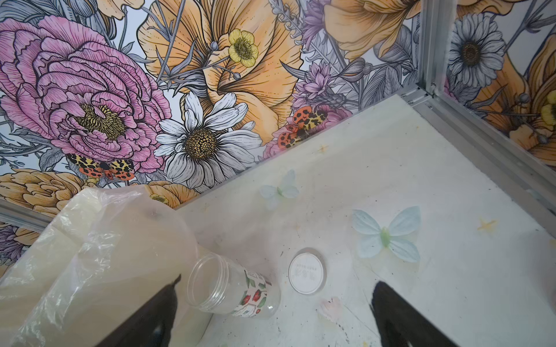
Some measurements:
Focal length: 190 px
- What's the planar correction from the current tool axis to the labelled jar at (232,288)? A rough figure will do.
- left 5 cm and down 14 cm
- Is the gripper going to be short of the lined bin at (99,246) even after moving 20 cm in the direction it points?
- no
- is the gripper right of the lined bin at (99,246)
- yes
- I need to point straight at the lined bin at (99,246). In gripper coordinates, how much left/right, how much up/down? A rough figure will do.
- left 19 cm and down 7 cm
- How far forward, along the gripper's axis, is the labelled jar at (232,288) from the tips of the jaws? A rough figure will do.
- ~10 cm
